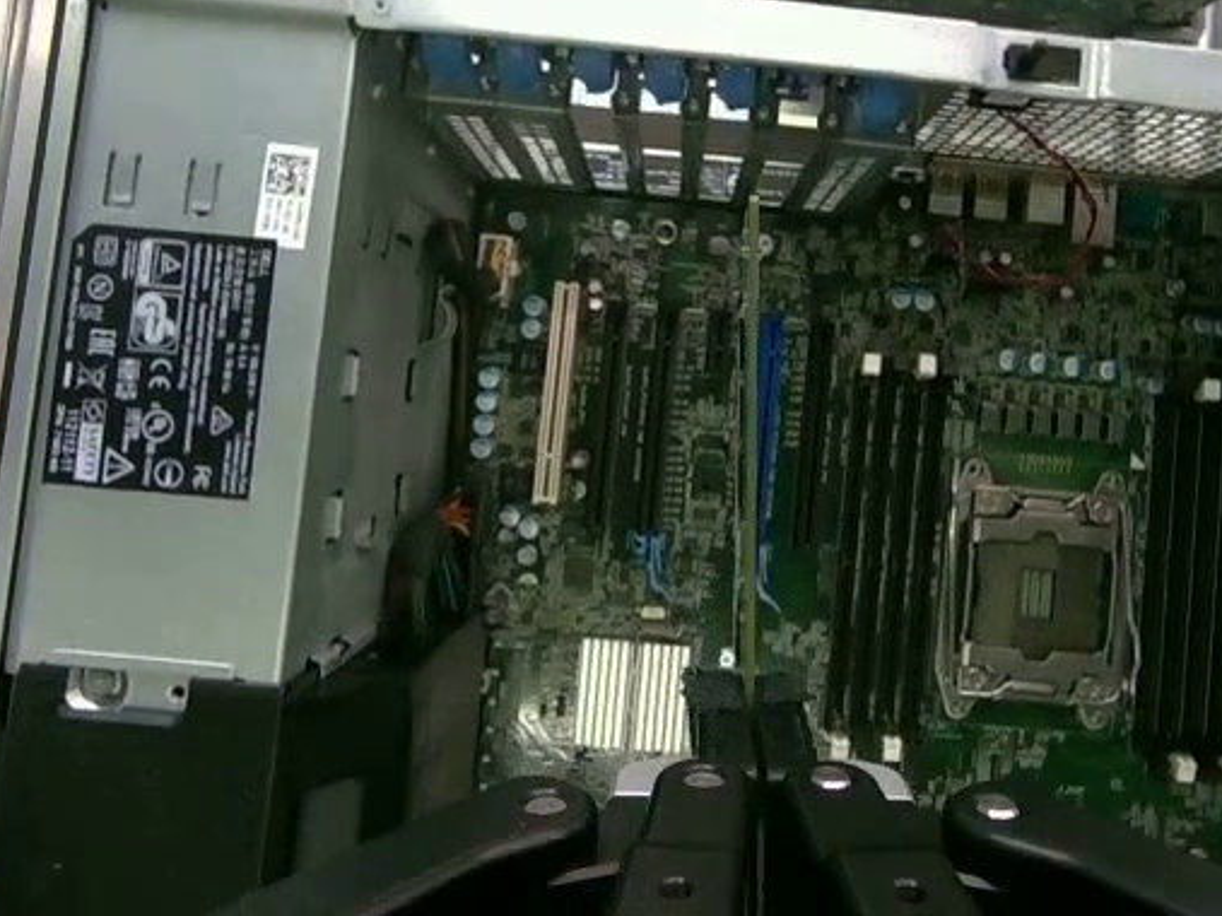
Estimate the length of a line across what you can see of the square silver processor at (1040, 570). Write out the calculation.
Actual span ≈ 8.2 cm
Edges: (1029, 699), (1047, 490)
Span in the image = √((1047 − 1029)² + (699 − 490)²) = 210 px
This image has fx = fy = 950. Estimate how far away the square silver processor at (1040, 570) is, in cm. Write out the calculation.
Depth = focal length × actual span ÷ span in the image = 950 × 8.2 ÷ 210 = 37.1 cm
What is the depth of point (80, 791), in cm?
22.2
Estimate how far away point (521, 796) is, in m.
0.099
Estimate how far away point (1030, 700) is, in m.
0.371
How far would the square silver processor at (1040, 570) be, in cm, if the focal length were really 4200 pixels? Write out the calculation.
Depth = focal length × actual span ÷ span in the image = 4200 × 8.2 ÷ 210 = 164.0 cm
